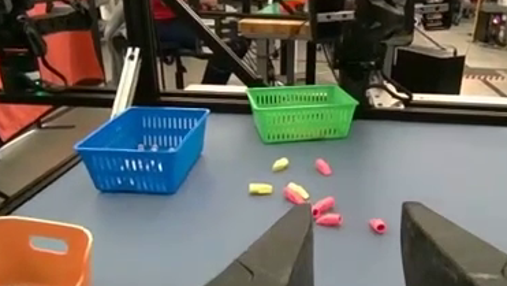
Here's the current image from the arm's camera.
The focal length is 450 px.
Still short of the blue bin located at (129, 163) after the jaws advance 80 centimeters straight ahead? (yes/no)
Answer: no
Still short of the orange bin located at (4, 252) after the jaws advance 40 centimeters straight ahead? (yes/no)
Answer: no
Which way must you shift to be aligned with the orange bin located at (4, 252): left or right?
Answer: left
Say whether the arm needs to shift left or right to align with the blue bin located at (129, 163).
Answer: left
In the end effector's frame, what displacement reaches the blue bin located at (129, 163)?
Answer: left 20.6 centimeters / down 11.8 centimeters / forward 34.2 centimeters
